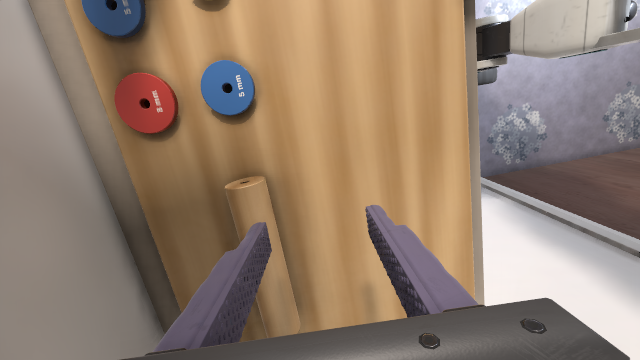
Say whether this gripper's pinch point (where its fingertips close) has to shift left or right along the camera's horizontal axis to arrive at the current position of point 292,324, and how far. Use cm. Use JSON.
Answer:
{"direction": "left", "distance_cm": 2.9}

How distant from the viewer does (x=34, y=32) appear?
25.6cm

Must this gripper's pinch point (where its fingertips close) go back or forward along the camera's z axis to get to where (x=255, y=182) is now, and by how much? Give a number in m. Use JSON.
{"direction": "forward", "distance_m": 0.054}

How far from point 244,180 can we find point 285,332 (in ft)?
0.559

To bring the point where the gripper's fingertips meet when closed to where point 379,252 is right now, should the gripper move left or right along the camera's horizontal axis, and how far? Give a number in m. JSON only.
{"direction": "right", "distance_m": 0.038}

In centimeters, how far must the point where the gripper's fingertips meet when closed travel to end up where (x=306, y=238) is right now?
11.0

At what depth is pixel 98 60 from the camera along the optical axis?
0.835 ft

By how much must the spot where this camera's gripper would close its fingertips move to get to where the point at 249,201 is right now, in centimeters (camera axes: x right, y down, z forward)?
(-6.5, -1.7, 5.0)

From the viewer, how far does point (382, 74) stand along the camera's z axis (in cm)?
26.8

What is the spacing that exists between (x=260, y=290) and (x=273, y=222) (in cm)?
7.3

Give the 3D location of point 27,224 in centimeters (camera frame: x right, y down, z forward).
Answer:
(-23.6, 3.6, 21.9)

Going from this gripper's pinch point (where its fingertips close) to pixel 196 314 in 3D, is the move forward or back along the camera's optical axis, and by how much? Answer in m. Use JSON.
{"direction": "back", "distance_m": 0.101}

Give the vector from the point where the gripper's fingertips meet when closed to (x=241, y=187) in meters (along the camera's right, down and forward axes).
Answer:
(-0.071, -0.030, 0.046)

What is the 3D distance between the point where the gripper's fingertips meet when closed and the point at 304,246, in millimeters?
116

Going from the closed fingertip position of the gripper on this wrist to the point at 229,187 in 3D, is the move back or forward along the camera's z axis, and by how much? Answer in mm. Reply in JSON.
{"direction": "forward", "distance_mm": 54}

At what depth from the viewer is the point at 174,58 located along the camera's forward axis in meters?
0.257

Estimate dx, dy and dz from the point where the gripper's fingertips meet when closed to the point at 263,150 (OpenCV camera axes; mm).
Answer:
(-57, -67, 77)

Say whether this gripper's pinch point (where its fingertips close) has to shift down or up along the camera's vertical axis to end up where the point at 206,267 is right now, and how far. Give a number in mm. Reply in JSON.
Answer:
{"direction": "down", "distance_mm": 64}

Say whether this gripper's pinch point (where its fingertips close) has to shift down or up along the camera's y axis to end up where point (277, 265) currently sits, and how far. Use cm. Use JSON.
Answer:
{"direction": "down", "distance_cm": 5.1}
